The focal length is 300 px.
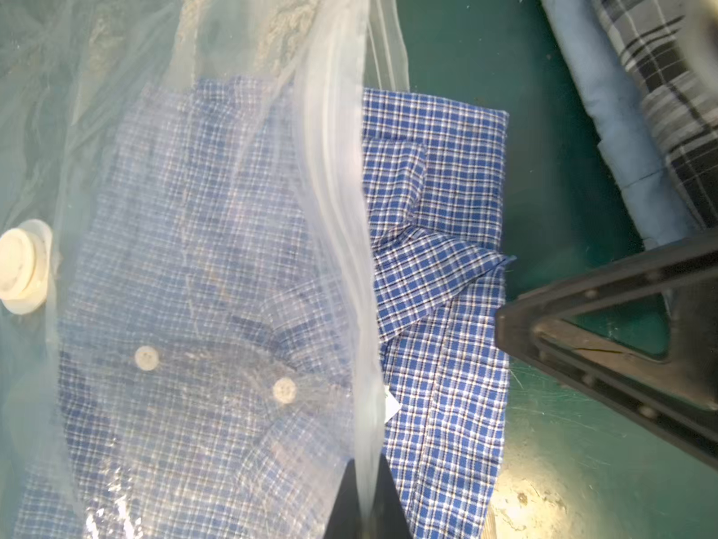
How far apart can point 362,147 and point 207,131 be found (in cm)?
9.2

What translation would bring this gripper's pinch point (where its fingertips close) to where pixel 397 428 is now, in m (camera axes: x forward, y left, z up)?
(0.058, -0.017, -0.025)

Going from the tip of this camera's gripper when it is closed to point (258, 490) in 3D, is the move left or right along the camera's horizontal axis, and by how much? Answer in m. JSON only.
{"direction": "left", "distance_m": 0.054}

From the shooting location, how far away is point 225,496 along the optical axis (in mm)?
158

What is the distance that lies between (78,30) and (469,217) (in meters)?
0.27

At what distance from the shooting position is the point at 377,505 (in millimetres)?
71

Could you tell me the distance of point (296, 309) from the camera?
0.528 ft

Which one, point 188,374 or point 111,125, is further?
point 111,125

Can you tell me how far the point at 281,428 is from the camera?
0.16m

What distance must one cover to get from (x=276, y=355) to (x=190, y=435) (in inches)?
2.45

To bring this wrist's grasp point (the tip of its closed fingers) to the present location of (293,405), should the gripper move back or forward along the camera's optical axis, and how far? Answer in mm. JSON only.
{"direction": "forward", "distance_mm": 62}

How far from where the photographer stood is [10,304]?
18.2 cm

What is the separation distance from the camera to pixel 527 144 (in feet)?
0.59

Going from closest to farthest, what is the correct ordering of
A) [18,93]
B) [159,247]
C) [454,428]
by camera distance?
[454,428] < [159,247] < [18,93]

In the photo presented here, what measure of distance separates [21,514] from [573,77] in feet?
1.30

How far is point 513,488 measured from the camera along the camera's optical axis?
0.529ft

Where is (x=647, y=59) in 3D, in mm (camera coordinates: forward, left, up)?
(144, -141, 96)

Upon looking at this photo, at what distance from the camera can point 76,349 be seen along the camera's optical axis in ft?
0.57

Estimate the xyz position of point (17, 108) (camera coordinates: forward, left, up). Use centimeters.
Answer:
(20.0, 22.0, 9.7)

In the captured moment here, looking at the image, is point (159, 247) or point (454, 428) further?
point (159, 247)

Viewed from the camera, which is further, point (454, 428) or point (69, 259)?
point (69, 259)

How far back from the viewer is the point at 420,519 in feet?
0.49

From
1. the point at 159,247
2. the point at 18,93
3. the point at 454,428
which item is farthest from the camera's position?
the point at 18,93

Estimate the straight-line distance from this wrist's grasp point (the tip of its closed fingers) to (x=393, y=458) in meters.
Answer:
0.07

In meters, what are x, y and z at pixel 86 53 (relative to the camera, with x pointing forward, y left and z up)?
(0.199, 0.175, 0.130)

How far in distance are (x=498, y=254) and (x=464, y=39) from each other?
0.13m

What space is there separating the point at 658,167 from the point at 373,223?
0.15 meters
